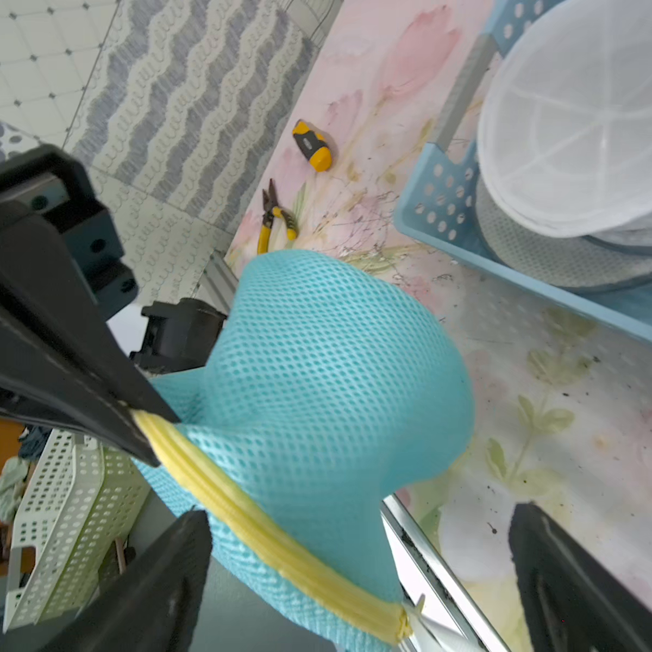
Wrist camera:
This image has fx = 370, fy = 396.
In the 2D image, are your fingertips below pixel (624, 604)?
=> no
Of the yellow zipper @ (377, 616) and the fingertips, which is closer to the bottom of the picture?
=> the yellow zipper @ (377, 616)
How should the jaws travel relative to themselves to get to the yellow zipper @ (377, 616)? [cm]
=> right: 0.7; down: 5.0; forward: 0.5
